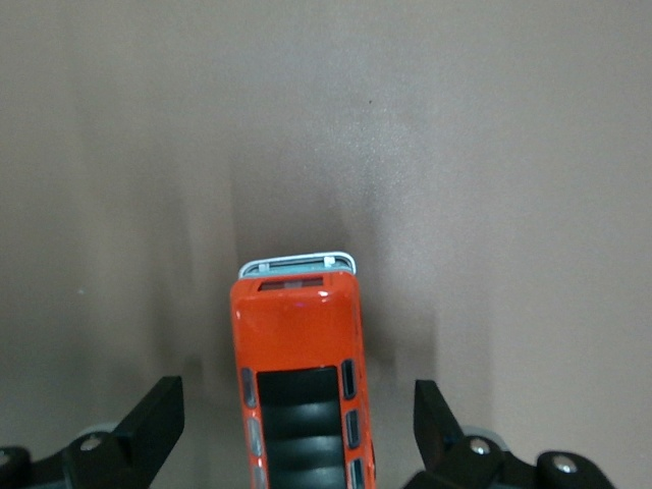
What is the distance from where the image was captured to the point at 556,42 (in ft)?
0.573

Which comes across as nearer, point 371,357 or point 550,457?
point 550,457

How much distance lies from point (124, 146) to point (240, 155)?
52 mm

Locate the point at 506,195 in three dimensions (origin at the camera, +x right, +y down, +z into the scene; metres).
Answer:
(0.082, -0.023, 0.181)

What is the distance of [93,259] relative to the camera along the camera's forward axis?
0.588 feet

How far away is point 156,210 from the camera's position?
0.583ft

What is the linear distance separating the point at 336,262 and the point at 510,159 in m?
0.092

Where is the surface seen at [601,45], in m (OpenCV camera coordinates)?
(0.123, -0.090, 0.175)

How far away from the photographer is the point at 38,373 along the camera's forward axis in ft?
0.602

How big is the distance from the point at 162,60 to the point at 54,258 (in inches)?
4.01

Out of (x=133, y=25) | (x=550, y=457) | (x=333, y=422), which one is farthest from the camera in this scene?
(x=133, y=25)

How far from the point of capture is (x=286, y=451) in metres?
0.138

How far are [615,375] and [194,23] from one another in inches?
10.08

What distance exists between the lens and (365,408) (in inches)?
5.70

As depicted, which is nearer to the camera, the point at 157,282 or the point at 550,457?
the point at 550,457

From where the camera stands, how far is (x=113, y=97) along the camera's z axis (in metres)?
0.173

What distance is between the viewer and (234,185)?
17.8 cm
